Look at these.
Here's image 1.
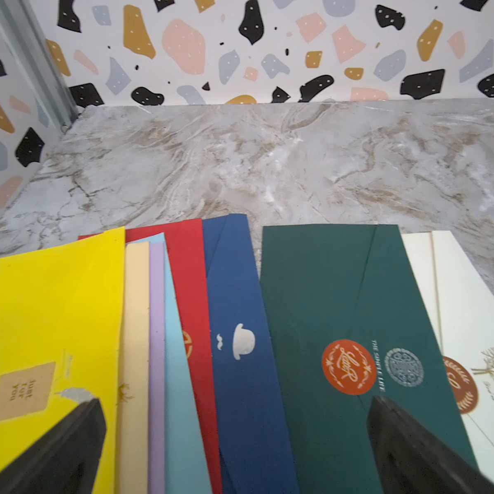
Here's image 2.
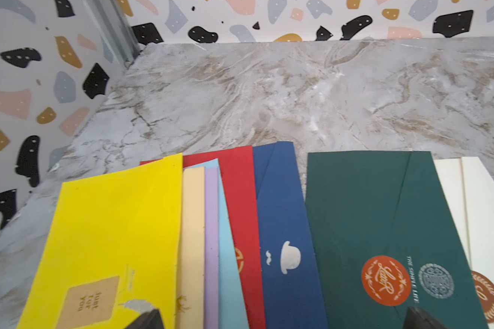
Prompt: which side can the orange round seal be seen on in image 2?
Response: Right.

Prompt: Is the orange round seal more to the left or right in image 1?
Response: Right.

